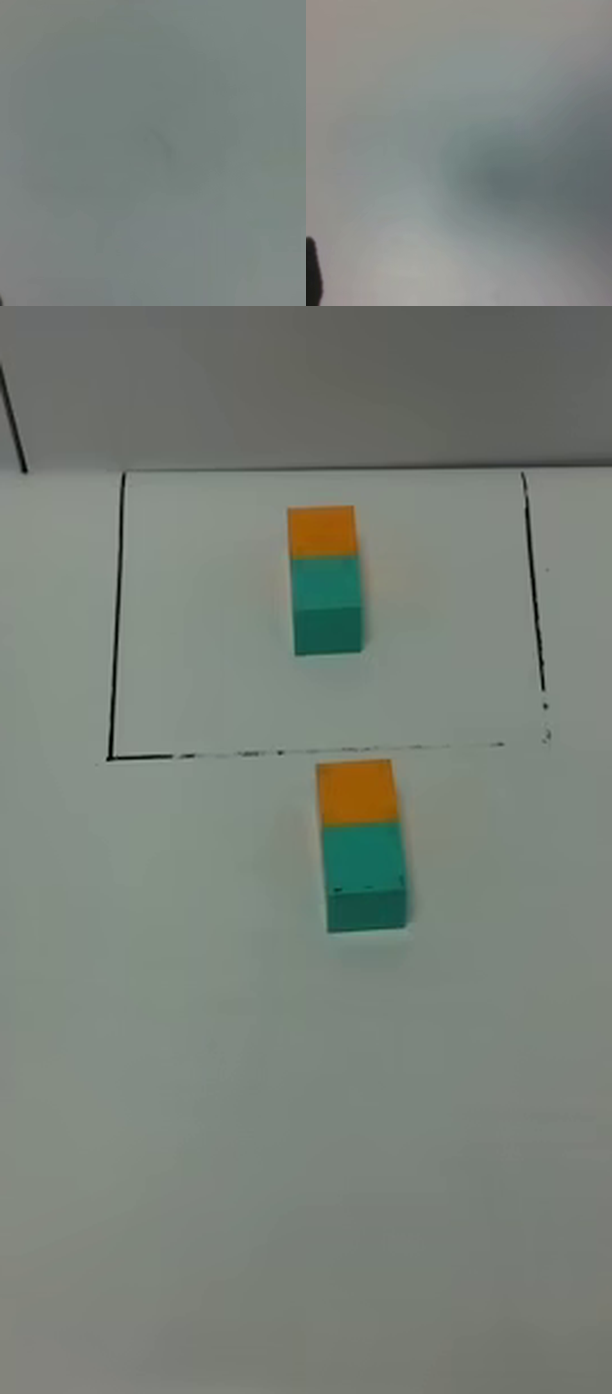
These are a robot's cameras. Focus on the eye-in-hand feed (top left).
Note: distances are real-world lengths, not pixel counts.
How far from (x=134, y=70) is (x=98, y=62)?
2.4cm

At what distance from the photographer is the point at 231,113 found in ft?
1.178

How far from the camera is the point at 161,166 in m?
0.344

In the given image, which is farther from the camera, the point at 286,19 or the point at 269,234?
the point at 286,19

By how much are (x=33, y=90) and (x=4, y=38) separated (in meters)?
0.048

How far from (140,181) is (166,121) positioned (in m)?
0.042

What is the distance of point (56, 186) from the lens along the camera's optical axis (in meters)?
0.341

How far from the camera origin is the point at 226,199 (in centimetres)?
33.2

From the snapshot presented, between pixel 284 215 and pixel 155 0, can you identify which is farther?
pixel 155 0

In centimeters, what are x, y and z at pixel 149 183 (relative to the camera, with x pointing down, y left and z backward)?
(1.7, 0.2, -33.9)

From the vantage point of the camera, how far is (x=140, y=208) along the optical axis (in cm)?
33.2

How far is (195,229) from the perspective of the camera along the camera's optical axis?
0.324 meters

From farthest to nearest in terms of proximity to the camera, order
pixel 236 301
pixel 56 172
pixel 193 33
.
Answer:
pixel 193 33 > pixel 56 172 > pixel 236 301

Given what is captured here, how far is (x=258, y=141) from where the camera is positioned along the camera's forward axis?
34.9 centimetres

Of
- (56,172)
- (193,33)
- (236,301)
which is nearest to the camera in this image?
(236,301)

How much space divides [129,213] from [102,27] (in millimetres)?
135

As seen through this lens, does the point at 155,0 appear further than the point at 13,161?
Yes

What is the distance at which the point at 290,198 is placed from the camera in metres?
0.330

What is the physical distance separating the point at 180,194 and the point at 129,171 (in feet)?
0.105

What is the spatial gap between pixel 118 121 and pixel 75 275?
9.4cm

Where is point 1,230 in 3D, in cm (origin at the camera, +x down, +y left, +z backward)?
(4.0, 8.0, -33.0)

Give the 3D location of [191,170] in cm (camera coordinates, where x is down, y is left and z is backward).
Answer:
(1.0, -2.1, -34.2)

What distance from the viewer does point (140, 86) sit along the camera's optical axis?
373mm
